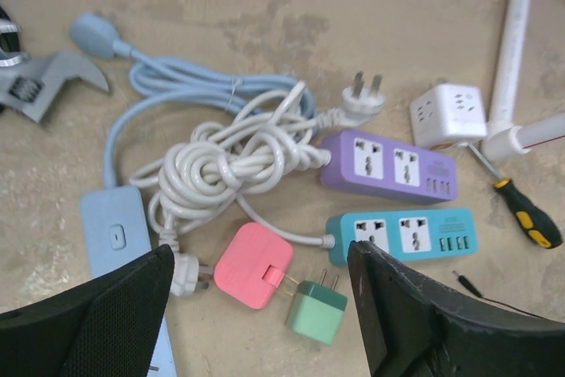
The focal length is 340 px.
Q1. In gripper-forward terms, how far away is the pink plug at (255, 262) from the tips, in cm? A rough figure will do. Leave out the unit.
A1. 7

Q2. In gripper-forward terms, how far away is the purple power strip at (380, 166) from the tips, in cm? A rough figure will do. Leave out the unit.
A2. 14

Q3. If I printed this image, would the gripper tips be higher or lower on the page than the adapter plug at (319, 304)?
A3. higher

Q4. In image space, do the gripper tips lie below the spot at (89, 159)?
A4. yes

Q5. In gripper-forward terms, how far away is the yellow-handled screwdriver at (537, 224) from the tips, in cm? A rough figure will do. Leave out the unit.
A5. 15

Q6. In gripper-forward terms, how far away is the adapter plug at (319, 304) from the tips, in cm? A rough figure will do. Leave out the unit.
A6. 4

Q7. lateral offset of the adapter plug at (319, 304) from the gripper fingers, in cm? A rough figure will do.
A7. right by 4

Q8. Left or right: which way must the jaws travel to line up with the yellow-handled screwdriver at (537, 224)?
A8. right

